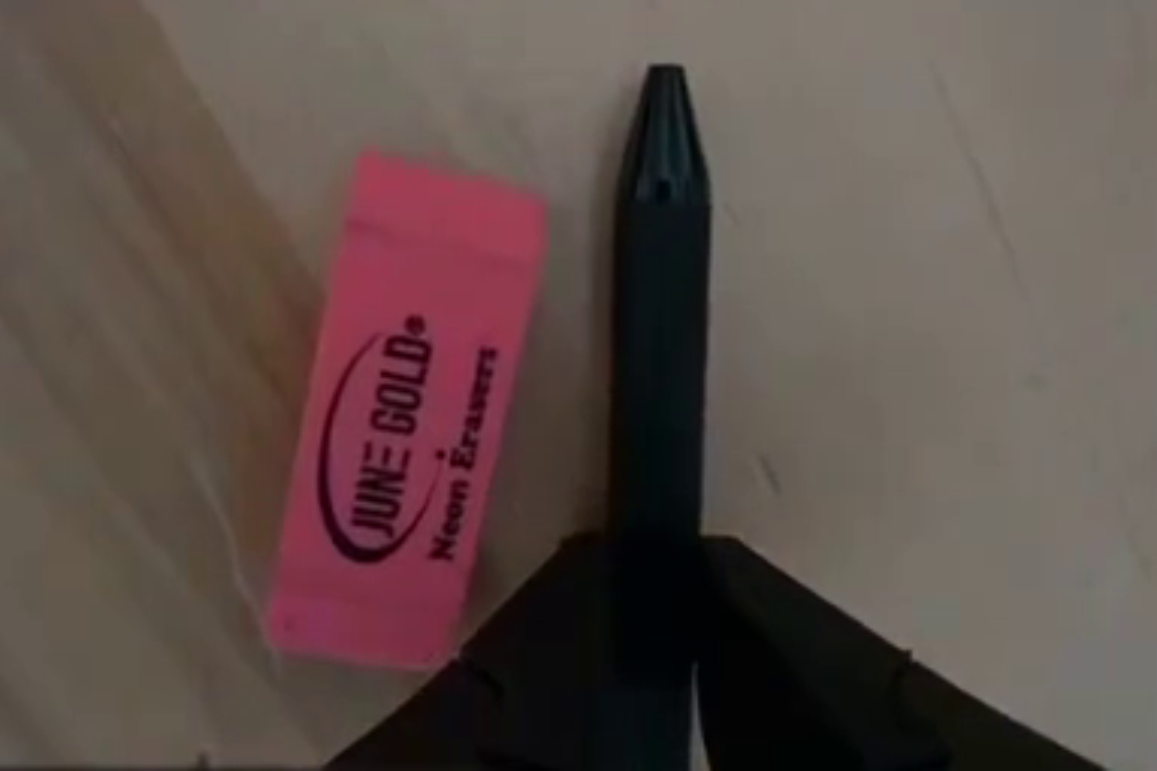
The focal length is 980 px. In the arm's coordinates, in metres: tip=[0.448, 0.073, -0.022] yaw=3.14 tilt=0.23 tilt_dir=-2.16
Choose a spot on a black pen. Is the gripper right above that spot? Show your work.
Black pen: at (657, 264)
Going straight down, the gripper lands at: (670, 590)
Gap right in the image ~ -0.005 m
Gap up in the image ~ 0.036 m
Image right, in the arm's axes = (cos(yaw), sin(yaw)) = (cos(3.14), sin(3.14)) = (-1.000, 0.002)
Image up, in the arm's axes = (-sin(yaw), cos(yaw)) = (-0.002, -1.000)
Move = gap right * image right + gap up * image up = -0.005 * (-1.000, 0.002) + 0.036 * (-0.002, -1.000) = (0.005, -0.036) m
Goal = tip + move = (0.448, 0.073) + (0.005, -0.036) = (0.453, 0.037) m
Distance to move = sqrt(0.005**2 + (-0.036)**2) = 0.036 m
Lined up (within 0.02 m)? 0.036 >= 0.02, so no
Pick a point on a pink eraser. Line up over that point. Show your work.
Pink eraser: at (409, 412)
Going straight down, the gripper lands at: (670, 590)
Gap right in the image ~ -0.028 m
Gap up in the image ~ 0.024 m
Image right, in the arm's axes = (cos(yaw), sin(yaw)) = (cos(3.14), sin(3.14)) = (-1.000, 0.002)
Image up, in the arm's axes = (-sin(yaw), cos(yaw)) = (-0.002, -1.000)
Move = gap right * image right + gap up * image up = -0.028 * (-1.000, 0.002) + 0.024 * (-0.002, -1.000) = (0.028, -0.024) m
Goal = tip + move = (0.448, 0.073) + (0.028, -0.024) = (0.476, 0.049) m
Distance to move = sqrt(0.028**2 + (-0.024)**2) = 0.037 m
Already lined up (within 0.02 m)? 0.037 >= 0.02, so no
